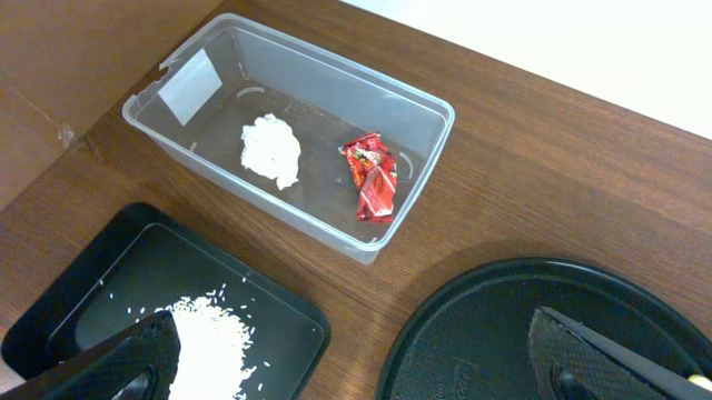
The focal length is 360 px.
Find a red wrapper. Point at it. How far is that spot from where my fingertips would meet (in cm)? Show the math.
Where the fingertips would meet: pixel (354, 328), depth ≈ 9.5 cm
Red wrapper: pixel (369, 157), depth ≈ 42.8 cm
Ahead = object depth - fingertip depth = 42.8 - 9.5 = 33.3 cm
Right of the fingertips ≈ 1.5 cm
Down from the fingertips ≈ -8.5 cm
Distance = √(ahead² + right² + down²) = √(33.3² + 1.5² + (-8.5)²) = 34.4 cm
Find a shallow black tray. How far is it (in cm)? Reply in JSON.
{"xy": [147, 265], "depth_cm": 40.0}
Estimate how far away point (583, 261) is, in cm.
40.9
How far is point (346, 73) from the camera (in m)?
0.421
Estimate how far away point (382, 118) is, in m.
0.448
